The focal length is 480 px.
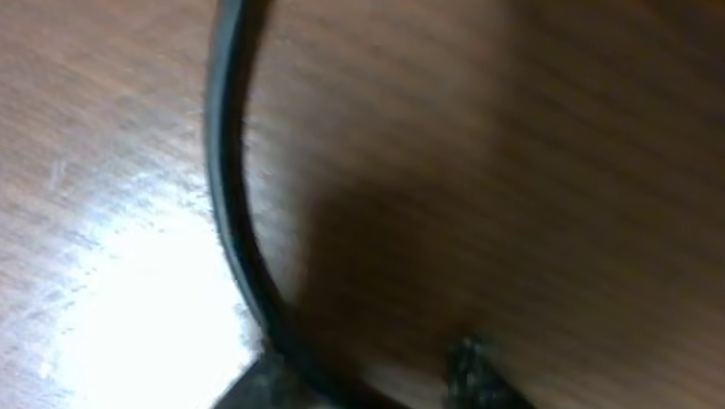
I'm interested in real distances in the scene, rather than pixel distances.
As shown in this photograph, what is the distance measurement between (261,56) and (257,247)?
3.4cm

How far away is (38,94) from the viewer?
0.081 m

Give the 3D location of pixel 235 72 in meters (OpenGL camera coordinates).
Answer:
(-0.022, 0.023, -0.082)

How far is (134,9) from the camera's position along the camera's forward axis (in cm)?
7.9

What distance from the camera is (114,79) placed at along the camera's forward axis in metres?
0.081

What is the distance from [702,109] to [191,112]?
0.091 metres

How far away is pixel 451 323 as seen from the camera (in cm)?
9.3

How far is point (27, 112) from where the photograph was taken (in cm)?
8.2

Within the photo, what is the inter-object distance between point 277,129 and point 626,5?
6.4cm

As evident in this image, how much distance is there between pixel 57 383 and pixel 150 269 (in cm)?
3.2

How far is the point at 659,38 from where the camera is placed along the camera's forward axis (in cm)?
8.4

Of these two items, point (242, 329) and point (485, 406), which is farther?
point (242, 329)

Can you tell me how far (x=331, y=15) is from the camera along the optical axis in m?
0.080

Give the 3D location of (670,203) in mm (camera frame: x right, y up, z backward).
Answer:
(58, 0, -90)

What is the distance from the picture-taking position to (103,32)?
8.0 cm

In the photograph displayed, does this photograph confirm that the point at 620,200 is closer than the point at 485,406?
No

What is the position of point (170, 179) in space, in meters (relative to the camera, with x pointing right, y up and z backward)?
(-0.035, 0.005, -0.086)

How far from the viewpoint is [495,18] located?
0.082 m

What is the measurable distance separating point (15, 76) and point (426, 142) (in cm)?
7.3

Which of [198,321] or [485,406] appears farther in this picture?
[198,321]

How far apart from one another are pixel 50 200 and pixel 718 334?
0.131 meters
